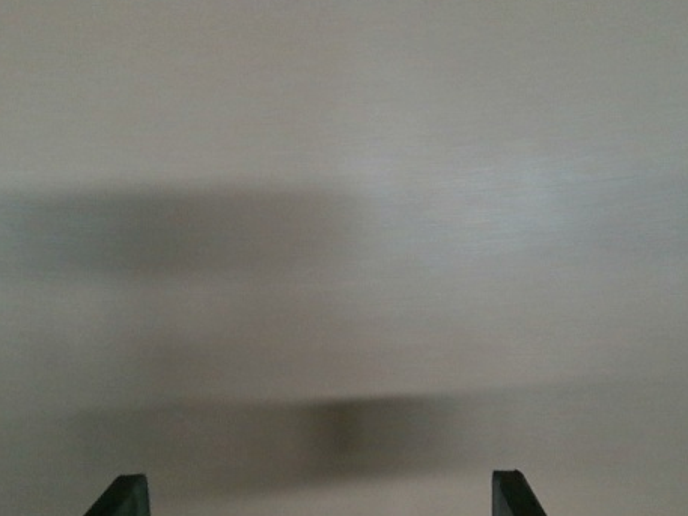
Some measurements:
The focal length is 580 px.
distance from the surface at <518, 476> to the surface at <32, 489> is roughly 16.9 cm
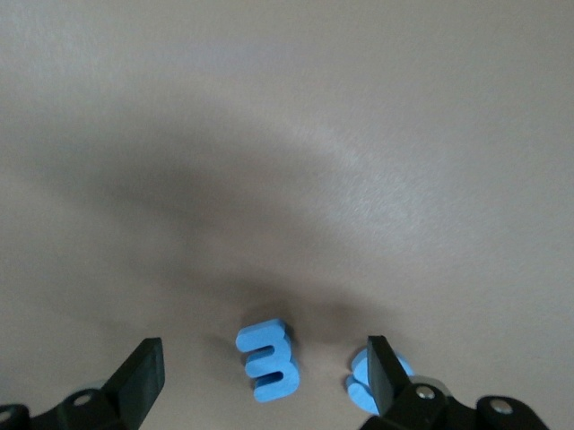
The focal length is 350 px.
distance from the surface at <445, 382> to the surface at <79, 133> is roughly 21.5 cm
